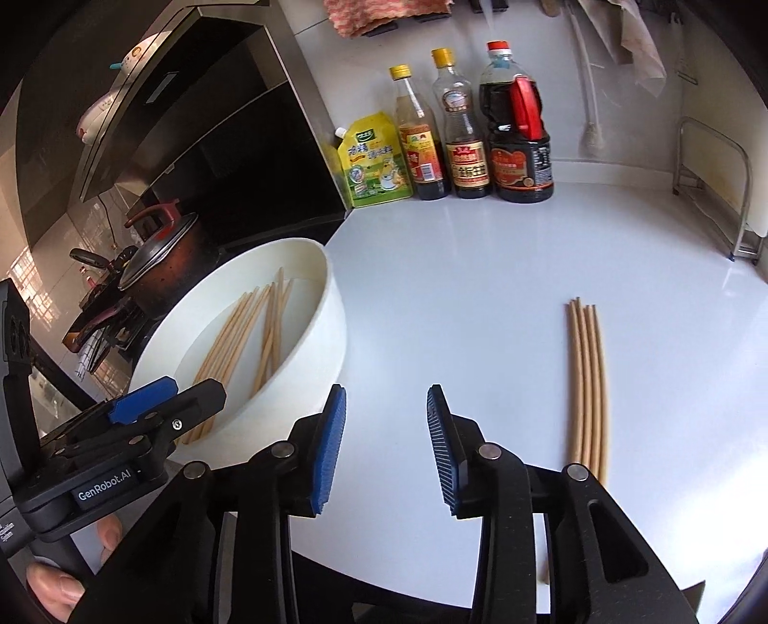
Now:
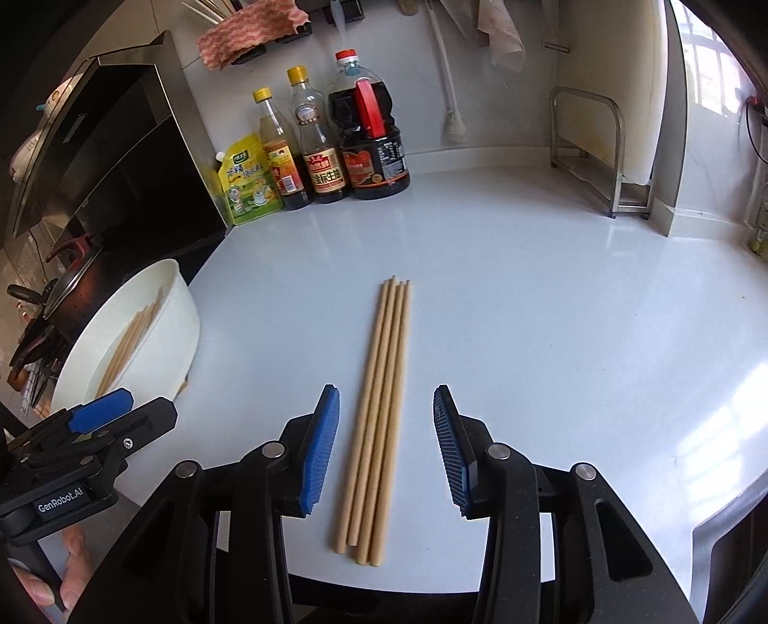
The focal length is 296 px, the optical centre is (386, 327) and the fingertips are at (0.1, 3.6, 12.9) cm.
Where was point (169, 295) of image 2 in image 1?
[324, 281]
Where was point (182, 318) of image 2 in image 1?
[338, 310]
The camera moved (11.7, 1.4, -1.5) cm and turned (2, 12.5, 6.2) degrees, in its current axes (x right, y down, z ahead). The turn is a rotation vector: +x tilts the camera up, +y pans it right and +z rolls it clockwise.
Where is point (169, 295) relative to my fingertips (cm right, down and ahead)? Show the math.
In image 1: (324, 281)
Lens distortion: too large to triangulate
Estimated depth: about 23.7 cm
Right of the camera: about -21.7 cm
Down from the camera: about -3.2 cm
Offset = (right, down, depth) - fingertips = (-21.7, -3.2, 23.7) - (0.1, 3.6, 12.9) = (-21.8, -6.8, 10.8) cm
Would closing now pinch that exact spot? no
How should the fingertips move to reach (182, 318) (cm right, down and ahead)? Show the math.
In image 1: (338, 310)
Lens distortion: too large to triangulate
Estimated depth: about 25.9 cm
Right of the camera: about -21.5 cm
Down from the camera: about -0.9 cm
Offset = (right, down, depth) - fingertips = (-21.5, -0.9, 25.9) - (0.1, 3.6, 12.9) = (-21.6, -4.5, 13.0) cm
Would closing now pinch that exact spot? no
